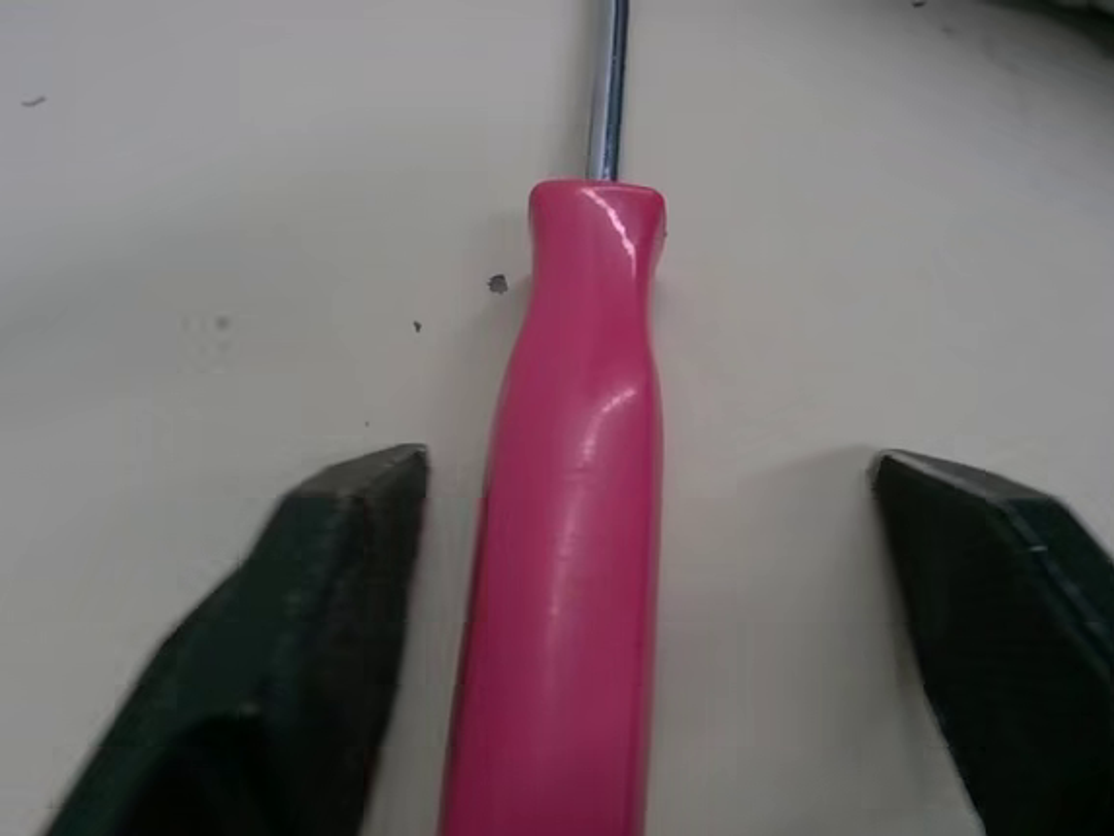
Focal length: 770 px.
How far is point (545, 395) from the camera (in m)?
0.09
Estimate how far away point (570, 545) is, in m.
0.08
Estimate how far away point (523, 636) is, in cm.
7.8
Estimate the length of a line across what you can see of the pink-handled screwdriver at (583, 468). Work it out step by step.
Actual size ≈ 2.0 cm
Edges: (488, 462), (660, 474)
Size in pixels = sqrt((660 - 488)^2 + (474 - 462)^2) = 172 px
